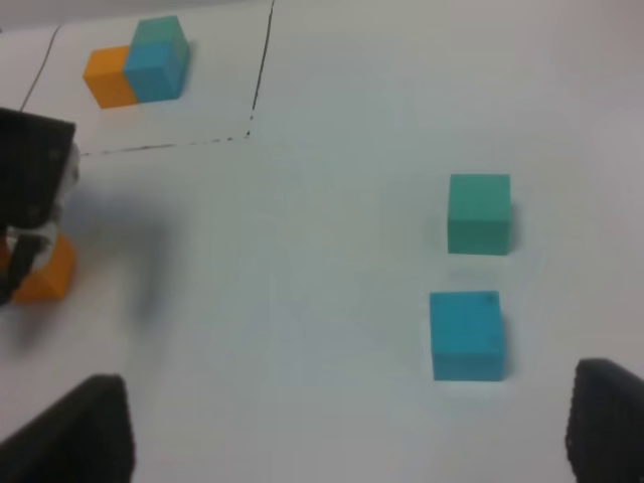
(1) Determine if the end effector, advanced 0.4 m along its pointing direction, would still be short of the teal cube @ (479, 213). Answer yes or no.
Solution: No.
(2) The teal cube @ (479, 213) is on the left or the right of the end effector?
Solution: Right.
